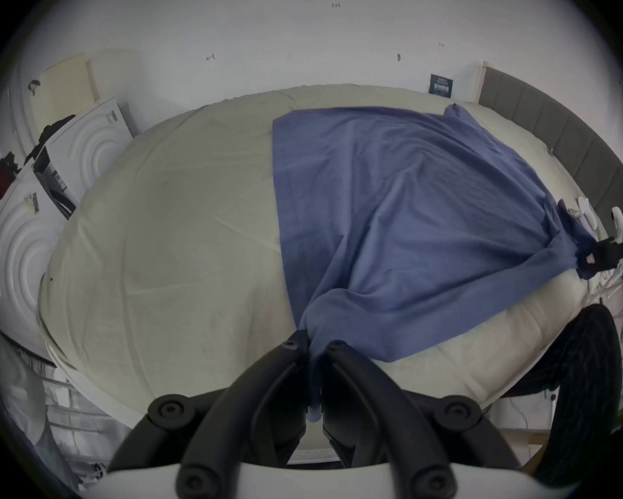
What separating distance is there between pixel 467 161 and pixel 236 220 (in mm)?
395

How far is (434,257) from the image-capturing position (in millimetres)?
169

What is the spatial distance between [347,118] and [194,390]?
48.4 centimetres

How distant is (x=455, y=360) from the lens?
0.375ft

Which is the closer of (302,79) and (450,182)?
(450,182)

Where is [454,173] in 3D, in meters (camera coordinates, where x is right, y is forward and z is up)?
(0.226, 0.241, 0.120)

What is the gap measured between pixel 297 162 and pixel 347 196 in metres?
0.10

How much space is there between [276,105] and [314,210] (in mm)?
488

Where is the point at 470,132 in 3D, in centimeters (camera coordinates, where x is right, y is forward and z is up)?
(38.3, 31.3, 28.1)

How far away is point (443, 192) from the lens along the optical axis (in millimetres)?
215

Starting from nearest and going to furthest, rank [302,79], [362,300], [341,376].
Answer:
[341,376], [362,300], [302,79]

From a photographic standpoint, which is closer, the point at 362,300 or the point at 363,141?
the point at 362,300

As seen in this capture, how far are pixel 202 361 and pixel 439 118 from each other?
2.035ft

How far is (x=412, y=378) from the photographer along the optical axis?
113 millimetres

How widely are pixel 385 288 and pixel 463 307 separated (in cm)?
7.7

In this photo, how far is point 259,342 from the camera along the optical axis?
14.0 cm

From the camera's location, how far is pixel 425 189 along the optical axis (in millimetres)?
216

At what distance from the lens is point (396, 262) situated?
0.549ft

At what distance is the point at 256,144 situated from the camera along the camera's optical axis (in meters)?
0.32

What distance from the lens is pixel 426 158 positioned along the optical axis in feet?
0.87

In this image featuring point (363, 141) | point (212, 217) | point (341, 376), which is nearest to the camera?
point (341, 376)

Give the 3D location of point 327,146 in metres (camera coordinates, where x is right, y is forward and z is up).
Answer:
(0.026, 0.288, 0.166)

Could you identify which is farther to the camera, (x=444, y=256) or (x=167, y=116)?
(x=167, y=116)
